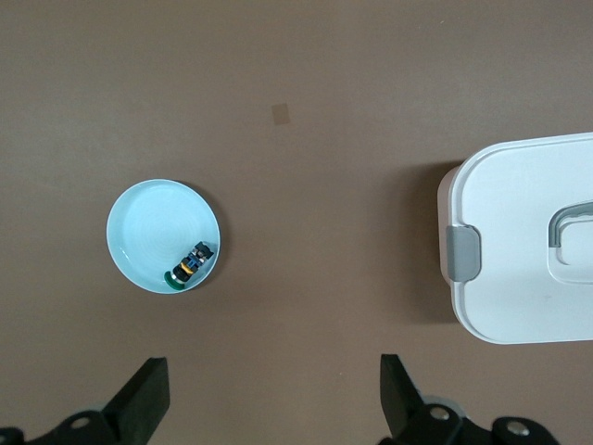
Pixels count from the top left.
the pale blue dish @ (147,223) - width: 186 mm
